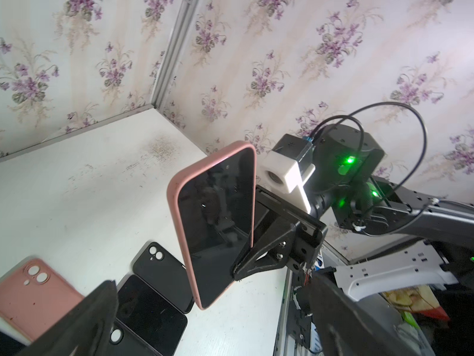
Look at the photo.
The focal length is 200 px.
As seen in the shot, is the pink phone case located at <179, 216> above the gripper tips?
Yes.

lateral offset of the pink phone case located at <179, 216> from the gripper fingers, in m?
0.023 metres to the left, roughly.

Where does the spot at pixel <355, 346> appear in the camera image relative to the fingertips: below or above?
In the camera image, the spot at pixel <355, 346> is below the fingertips.

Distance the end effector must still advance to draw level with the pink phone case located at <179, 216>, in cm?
3.7 centimetres in the pointing direction.

